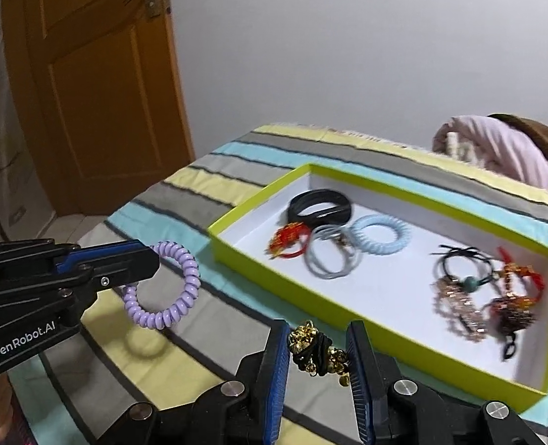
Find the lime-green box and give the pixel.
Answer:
(372, 326)

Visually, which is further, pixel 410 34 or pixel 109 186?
pixel 109 186

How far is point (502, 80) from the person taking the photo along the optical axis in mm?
986

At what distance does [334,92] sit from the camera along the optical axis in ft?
3.957

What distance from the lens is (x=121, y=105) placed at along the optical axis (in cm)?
100.2

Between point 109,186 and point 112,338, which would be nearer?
point 112,338

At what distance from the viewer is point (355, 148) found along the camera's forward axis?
0.433 m

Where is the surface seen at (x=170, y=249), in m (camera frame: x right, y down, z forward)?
(-0.061, 0.015, 0.172)

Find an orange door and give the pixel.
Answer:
(85, 60)

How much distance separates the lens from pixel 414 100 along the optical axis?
1.155 metres

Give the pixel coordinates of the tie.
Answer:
(169, 313)

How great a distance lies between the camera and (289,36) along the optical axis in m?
1.088

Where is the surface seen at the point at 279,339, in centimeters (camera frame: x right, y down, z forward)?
(0.1, 3.9, 9.7)

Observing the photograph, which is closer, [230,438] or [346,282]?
[230,438]

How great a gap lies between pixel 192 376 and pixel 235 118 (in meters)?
1.311

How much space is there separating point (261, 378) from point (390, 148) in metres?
0.420

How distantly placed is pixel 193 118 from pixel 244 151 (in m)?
1.055

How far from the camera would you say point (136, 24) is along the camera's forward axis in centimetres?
79.8

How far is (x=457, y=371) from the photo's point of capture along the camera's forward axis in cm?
13.5

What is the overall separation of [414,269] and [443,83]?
1.227 metres
